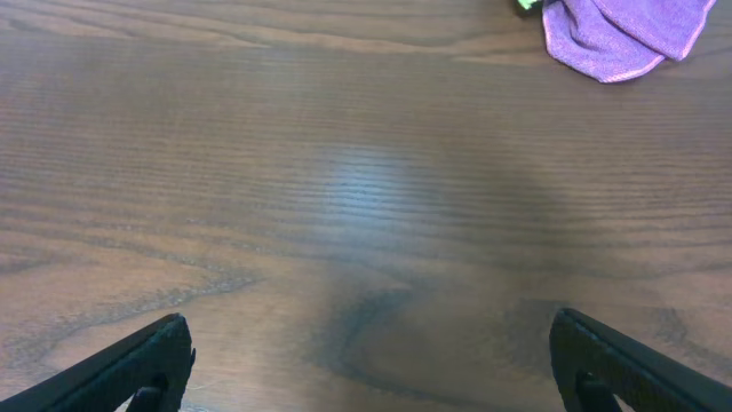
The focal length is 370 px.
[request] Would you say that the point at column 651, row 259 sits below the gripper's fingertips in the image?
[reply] No.
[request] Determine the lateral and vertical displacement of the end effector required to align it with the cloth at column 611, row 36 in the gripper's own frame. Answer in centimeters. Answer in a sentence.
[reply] The alignment correction needed for the cloth at column 611, row 36 in the tool frame is 17.7 cm to the right and 7.2 cm up.
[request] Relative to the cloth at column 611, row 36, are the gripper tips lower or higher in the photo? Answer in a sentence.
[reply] In the photo, the gripper tips appear lower than the cloth at column 611, row 36.
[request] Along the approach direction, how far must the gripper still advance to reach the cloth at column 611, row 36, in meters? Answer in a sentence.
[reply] The along-axis distance from the fingertips to the cloth at column 611, row 36 works out to 0.219 m.
